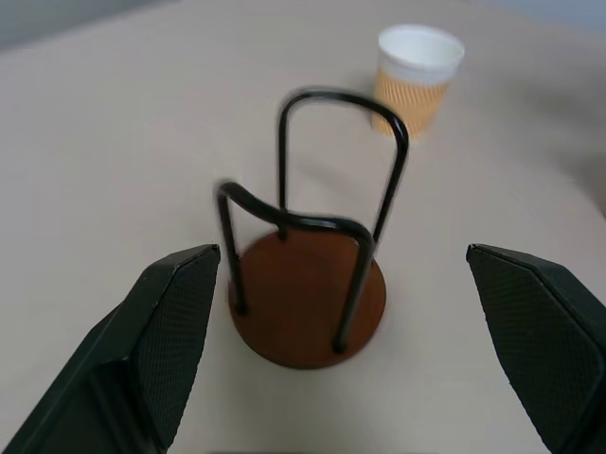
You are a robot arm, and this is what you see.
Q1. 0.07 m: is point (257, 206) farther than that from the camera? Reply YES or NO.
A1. YES

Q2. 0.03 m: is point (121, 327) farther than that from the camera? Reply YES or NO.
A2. YES

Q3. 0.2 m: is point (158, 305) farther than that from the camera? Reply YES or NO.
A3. NO

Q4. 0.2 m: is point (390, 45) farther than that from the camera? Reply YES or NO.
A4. YES

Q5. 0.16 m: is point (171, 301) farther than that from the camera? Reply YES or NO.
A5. NO

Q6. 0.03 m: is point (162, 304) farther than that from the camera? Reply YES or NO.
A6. YES

